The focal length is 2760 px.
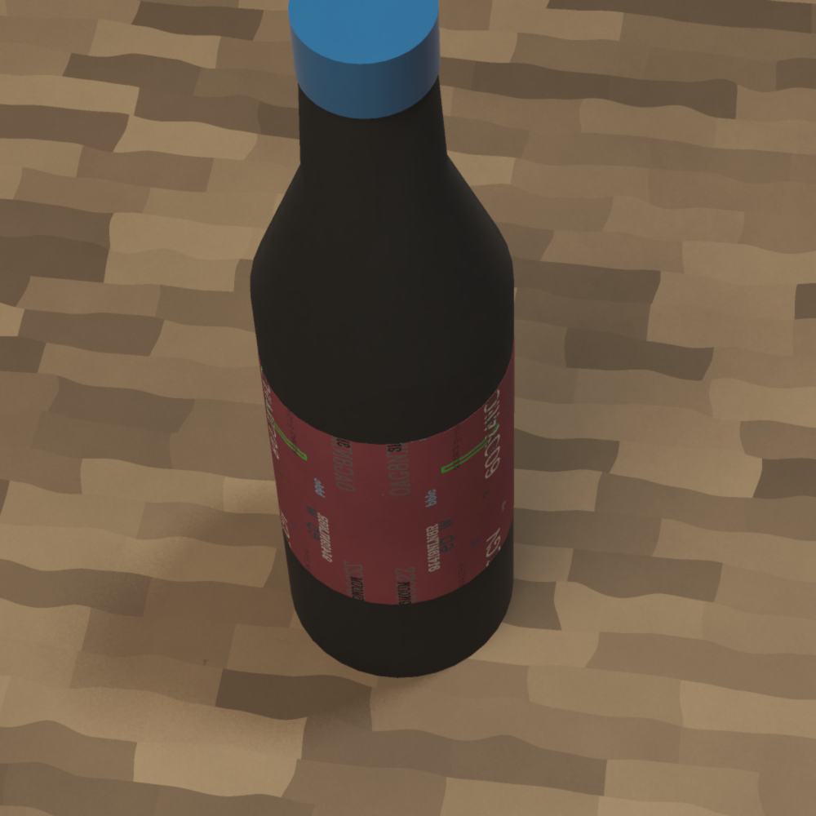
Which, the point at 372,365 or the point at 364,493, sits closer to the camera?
the point at 372,365

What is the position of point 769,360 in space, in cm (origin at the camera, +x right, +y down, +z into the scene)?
(10.2, -1.3, 77.7)

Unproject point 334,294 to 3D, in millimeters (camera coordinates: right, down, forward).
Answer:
(-16, -25, 597)

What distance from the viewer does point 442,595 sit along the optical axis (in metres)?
0.693

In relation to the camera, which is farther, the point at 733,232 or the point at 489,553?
the point at 733,232

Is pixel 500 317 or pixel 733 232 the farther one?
pixel 733 232

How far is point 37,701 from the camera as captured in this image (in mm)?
725

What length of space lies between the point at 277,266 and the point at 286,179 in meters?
0.212

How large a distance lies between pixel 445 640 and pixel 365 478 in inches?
3.39

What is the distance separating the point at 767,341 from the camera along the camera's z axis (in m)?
0.780

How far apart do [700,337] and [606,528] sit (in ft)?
0.225

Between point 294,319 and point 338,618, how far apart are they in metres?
0.124

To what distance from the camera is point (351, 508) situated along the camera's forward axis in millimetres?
656

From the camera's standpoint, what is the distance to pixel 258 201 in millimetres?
813

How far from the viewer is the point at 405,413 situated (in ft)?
2.031

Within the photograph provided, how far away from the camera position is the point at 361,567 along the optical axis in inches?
26.73

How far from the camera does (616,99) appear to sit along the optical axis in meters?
0.829

